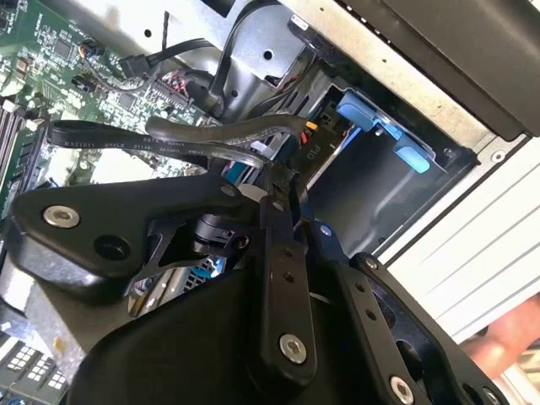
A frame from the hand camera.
Would the motherboard at pixel (51, 68) be farther from the viewpoint than the spot at (409, 273)? True or false? False.
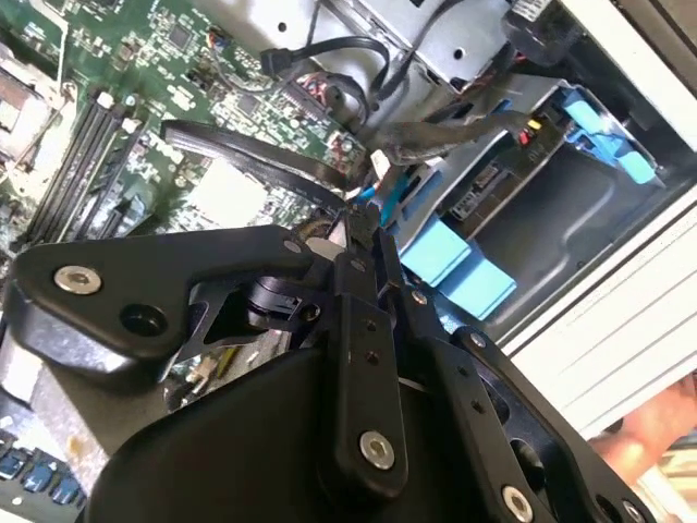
Would the spot at (524, 408) be farther from the viewpoint than the spot at (489, 191)? True or false? False.
